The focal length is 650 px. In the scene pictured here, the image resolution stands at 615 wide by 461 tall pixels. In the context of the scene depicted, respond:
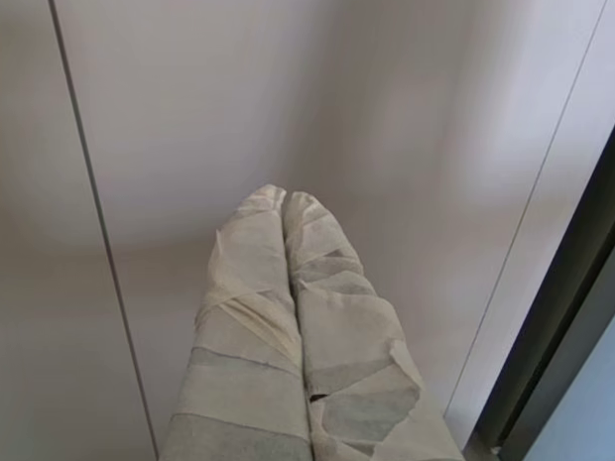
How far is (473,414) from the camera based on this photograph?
1.110 meters

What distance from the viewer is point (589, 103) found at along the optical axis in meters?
0.675

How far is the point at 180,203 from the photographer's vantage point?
0.609 m

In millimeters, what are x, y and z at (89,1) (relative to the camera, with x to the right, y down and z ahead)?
(-157, -165, 453)

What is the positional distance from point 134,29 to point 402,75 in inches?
9.29

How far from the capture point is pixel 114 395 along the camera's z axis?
0.797 meters

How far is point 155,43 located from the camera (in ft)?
1.609

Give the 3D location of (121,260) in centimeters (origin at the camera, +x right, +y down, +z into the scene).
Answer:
(-18.8, 3.0, 63.7)

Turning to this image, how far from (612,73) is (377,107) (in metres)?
0.235

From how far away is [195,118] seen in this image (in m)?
0.549

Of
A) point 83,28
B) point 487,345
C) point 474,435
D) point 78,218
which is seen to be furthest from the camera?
point 474,435

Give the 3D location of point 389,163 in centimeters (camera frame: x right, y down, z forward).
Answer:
(7.8, -6.6, 65.1)

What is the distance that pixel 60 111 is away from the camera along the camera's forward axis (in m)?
0.504

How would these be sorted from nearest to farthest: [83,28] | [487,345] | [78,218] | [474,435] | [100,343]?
[83,28], [78,218], [100,343], [487,345], [474,435]

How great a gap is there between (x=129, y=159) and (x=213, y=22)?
142 mm

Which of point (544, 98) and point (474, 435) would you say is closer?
point (544, 98)

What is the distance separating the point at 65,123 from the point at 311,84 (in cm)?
20.9

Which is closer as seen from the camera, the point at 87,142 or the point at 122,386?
the point at 87,142

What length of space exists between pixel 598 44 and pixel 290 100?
288 millimetres

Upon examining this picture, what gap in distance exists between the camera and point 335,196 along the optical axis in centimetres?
66.2

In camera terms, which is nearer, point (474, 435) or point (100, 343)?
point (100, 343)

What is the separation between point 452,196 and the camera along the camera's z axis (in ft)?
2.341

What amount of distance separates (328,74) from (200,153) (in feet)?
0.426
